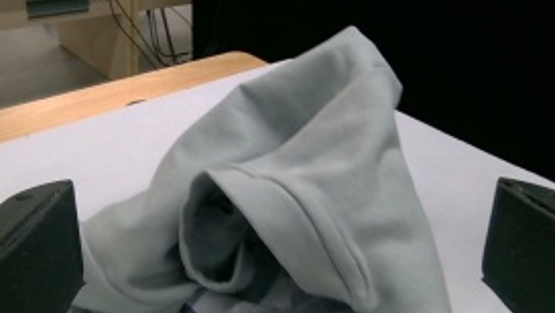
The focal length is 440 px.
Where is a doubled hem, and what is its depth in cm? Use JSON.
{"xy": [283, 206], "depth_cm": 16.6}
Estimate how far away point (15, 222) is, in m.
0.075
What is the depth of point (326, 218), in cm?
16.4
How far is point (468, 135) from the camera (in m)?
0.923
